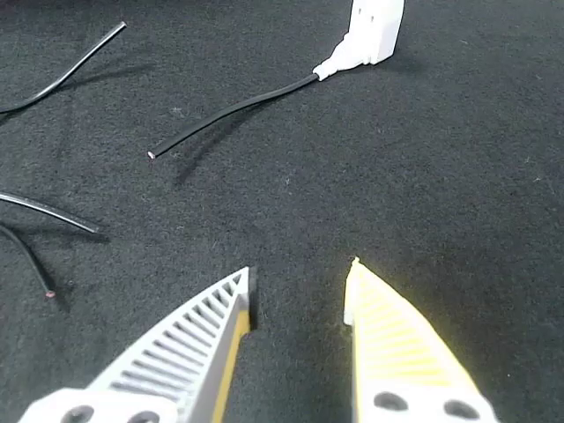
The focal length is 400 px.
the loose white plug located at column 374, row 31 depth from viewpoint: 10 in.
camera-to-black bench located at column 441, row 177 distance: 9 in.
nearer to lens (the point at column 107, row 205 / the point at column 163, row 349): The point at column 163, row 349.
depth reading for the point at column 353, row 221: 8 in.
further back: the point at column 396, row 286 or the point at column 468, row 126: The point at column 468, row 126.
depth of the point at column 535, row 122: 10 in.
